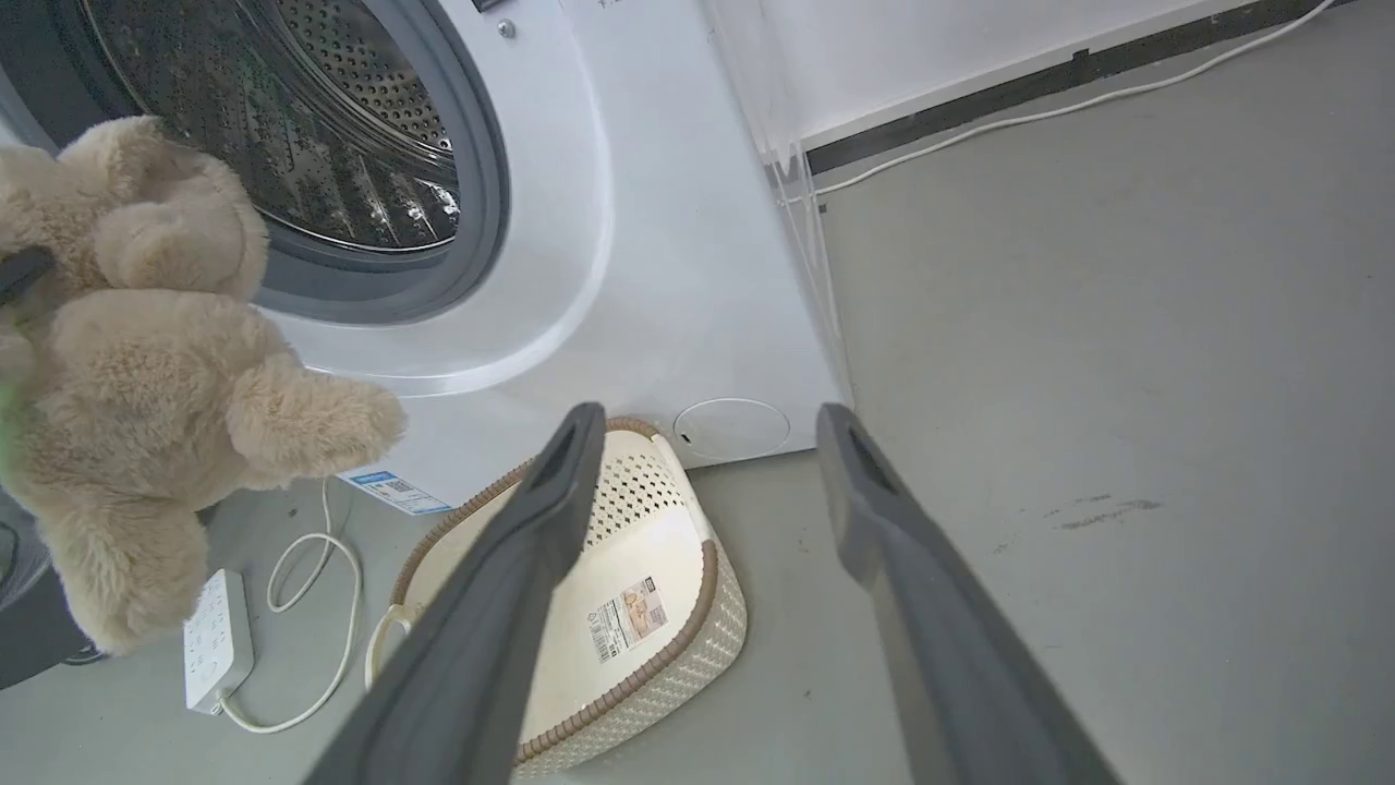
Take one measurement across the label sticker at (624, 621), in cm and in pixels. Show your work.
Actual span ≈ 9.2 cm
Opposite edges: (592, 642), (661, 597)
Apparent span = √((661 - 592)² + (642 - 597)²) = 82 px
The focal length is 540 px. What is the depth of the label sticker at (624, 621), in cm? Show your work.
Depth = focal length × actual span / apparent span = 540 × 9.2 / 82 = 60.6 cm
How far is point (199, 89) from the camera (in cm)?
44.4
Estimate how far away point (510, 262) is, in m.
0.422
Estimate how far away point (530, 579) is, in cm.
8.4
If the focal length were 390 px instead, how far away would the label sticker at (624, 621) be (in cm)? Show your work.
Depth = focal length × actual span / apparent span = 390 × 9.2 / 82 = 43.8 cm
